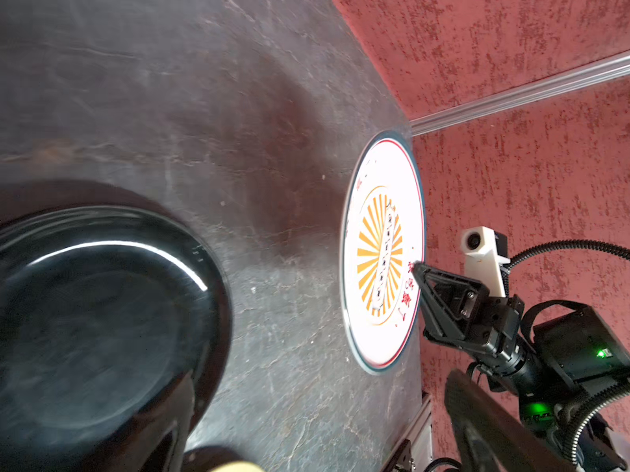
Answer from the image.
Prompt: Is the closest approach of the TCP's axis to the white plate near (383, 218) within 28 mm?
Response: no

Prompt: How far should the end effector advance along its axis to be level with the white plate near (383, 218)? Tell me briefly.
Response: I'd say 149 mm.

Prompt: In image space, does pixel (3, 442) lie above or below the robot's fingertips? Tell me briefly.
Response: Pixel (3, 442) appears below the robot's fingertips in the photo.

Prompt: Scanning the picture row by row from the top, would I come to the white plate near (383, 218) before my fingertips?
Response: Yes.

